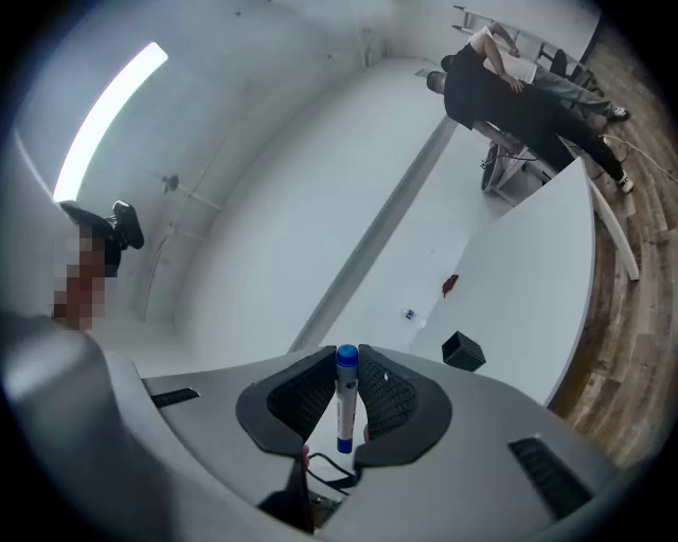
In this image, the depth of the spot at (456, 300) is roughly 81.8 centimetres.
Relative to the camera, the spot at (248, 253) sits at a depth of 120.3 centimetres.
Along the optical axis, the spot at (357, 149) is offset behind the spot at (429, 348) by 41.7 centimetres.
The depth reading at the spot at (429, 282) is 106.1 centimetres.
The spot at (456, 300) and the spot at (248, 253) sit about 152.1 centimetres from each other.
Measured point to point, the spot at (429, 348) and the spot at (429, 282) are 47.1 centimetres apart.
